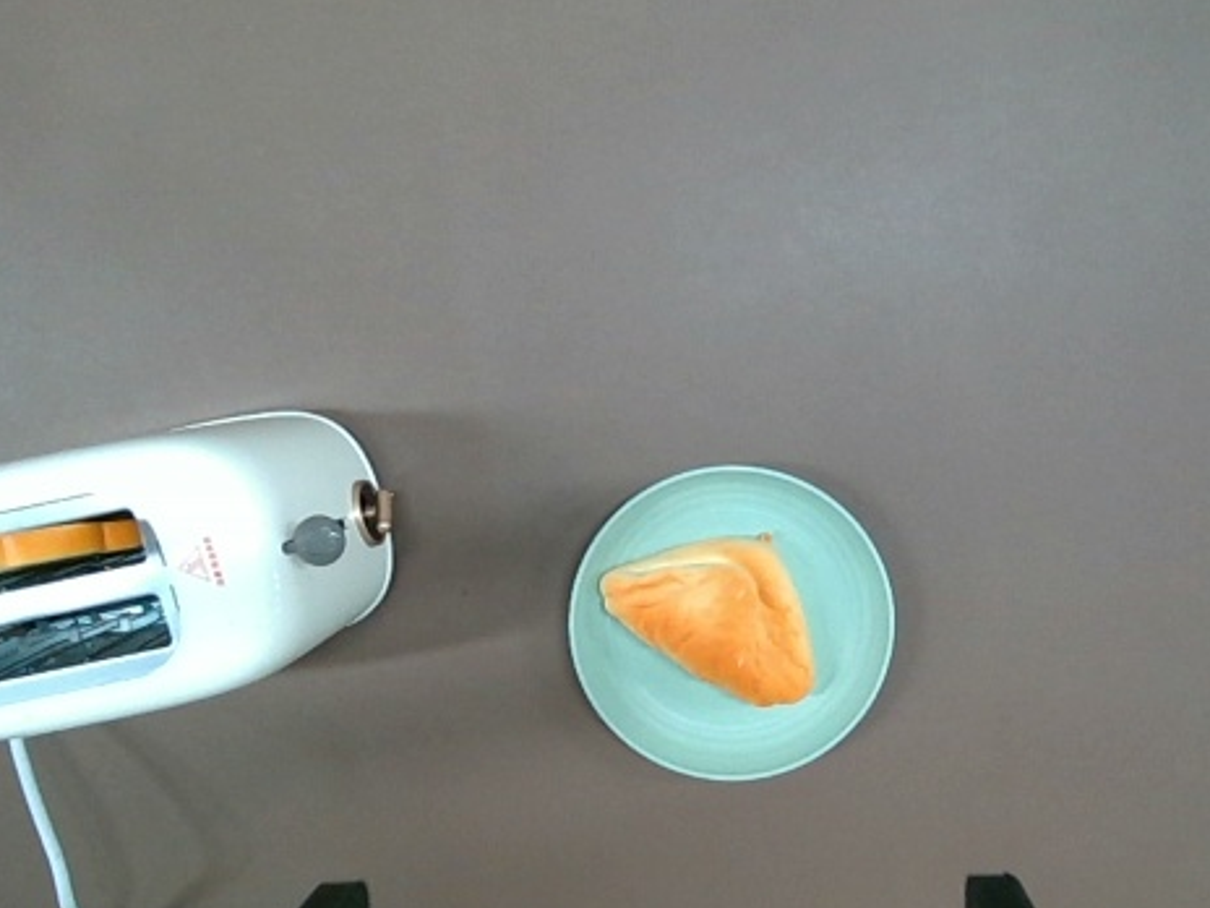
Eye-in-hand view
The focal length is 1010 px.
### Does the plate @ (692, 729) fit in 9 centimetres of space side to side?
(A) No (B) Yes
(A)

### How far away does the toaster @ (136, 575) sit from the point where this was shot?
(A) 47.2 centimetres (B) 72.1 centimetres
(A)

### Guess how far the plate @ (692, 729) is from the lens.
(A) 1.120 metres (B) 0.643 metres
(B)

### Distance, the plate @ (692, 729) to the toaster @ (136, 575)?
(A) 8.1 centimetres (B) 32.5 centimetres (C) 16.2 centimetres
(B)

